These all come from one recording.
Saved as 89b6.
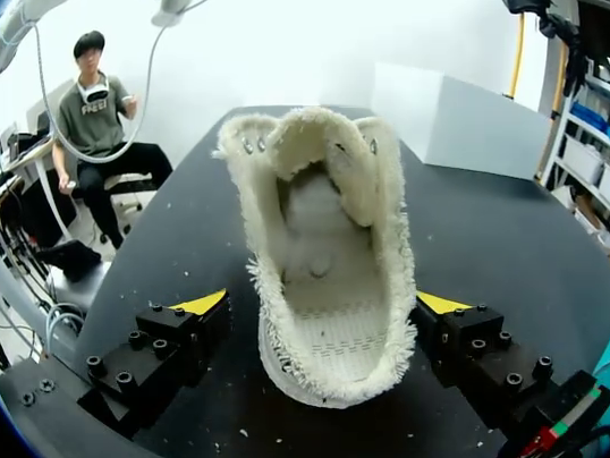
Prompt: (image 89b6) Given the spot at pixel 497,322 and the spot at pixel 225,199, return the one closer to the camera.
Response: the spot at pixel 497,322

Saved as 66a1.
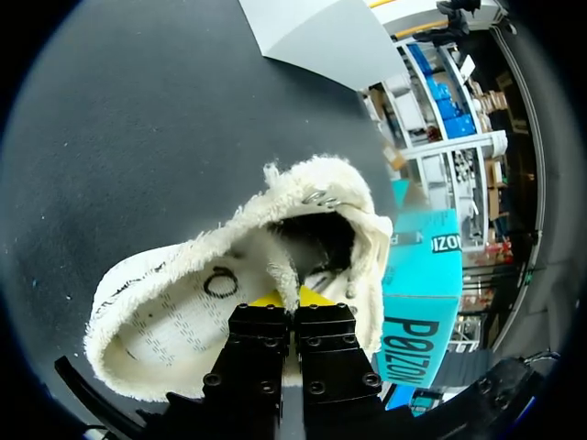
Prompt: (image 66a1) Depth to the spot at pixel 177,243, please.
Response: about 109 mm

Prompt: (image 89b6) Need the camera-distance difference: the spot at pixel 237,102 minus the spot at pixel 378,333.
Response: about 1201 mm

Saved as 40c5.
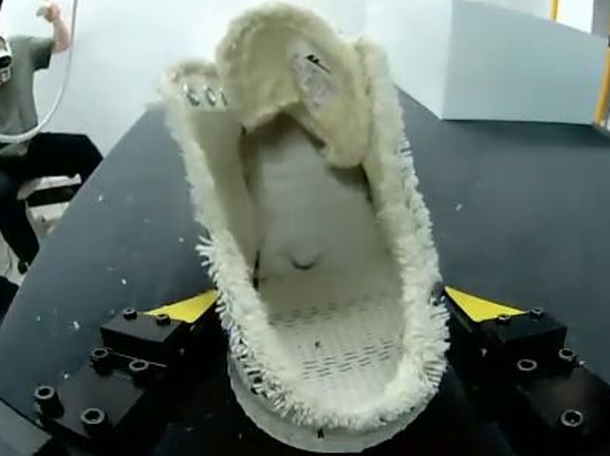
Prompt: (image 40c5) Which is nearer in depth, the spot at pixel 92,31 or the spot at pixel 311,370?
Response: the spot at pixel 311,370

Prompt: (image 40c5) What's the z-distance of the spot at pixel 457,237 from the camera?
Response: about 173 mm

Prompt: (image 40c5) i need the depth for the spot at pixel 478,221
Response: about 182 mm

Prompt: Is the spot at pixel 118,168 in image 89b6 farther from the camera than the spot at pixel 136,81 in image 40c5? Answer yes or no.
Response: no

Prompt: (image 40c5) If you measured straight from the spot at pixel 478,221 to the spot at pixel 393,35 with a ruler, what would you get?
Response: about 391 mm

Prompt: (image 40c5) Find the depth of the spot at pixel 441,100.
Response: about 318 mm

